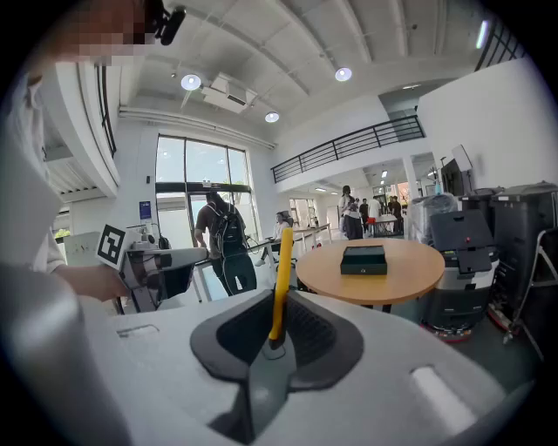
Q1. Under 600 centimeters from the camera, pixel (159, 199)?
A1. Yes

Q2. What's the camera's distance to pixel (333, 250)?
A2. 101.4 centimeters or so.

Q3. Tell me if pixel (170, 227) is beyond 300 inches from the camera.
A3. No

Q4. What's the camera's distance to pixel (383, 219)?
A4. I'd say 209.3 centimeters.

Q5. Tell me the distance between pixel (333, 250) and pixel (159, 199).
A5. It's about 404.1 centimeters.

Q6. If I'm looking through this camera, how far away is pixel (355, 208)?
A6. The depth is 255.5 centimeters.

